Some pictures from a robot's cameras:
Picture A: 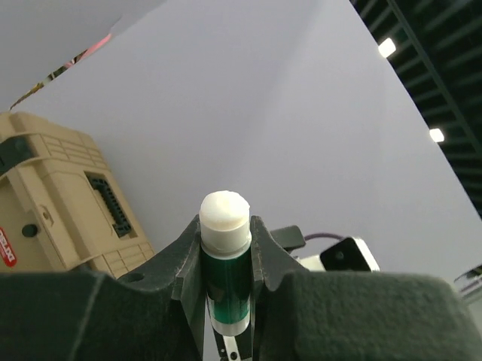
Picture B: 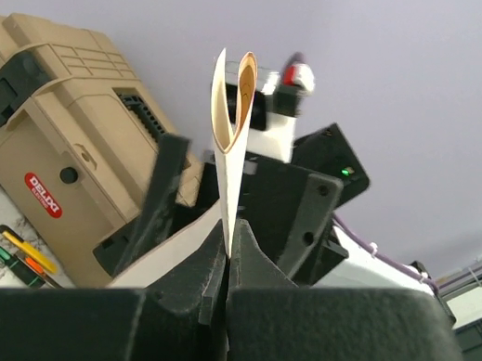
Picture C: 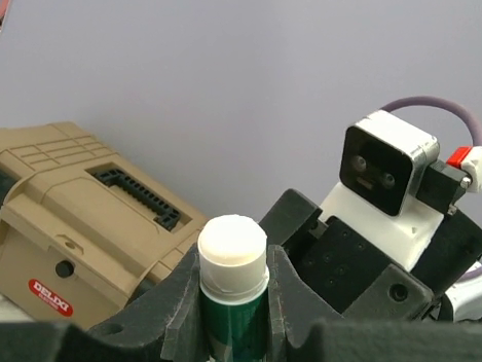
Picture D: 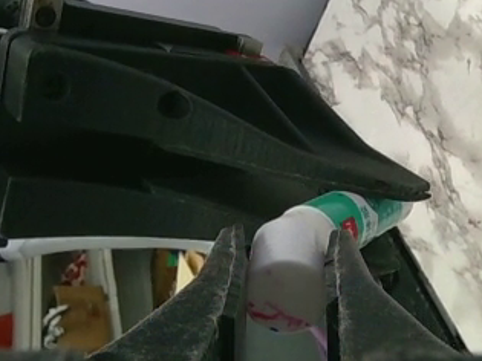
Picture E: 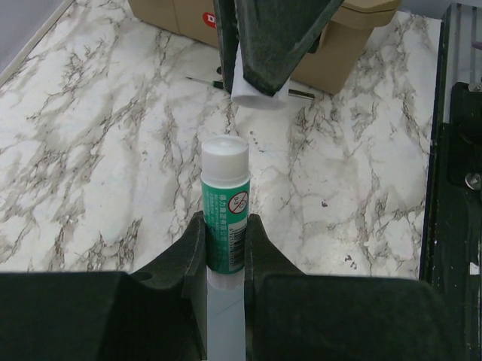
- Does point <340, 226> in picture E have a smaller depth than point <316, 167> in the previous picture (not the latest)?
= No
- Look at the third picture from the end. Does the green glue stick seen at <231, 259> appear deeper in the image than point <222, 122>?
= No
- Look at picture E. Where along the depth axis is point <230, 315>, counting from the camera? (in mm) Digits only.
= 360
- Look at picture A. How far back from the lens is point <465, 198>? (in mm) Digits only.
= 722
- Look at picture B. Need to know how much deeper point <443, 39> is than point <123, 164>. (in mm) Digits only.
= 128
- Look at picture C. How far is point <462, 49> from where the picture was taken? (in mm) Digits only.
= 633
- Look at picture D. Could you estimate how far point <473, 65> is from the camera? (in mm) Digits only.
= 488
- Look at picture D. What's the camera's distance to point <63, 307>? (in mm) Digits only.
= 2518
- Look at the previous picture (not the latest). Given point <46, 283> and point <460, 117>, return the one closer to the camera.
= point <460, 117>
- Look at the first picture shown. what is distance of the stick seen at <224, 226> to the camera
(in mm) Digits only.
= 98
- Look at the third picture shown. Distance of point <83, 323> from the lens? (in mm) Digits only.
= 573
